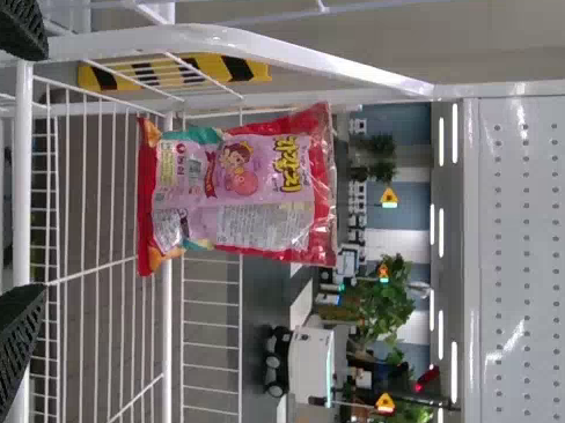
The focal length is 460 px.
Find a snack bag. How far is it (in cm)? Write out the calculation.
Pixel: (249, 190)
Opposite edges: (139, 193), (334, 183)
Apparent span = √((334 − 139)² + (193 − 183)²) = 195 px
Real span ≈ 21.3 cm
Depth = focal length × real span / apparent span = 460 × 21.3 / 195 = 50.2 cm
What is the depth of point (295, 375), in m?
4.528
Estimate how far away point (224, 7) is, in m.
1.644
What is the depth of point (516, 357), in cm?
45.5
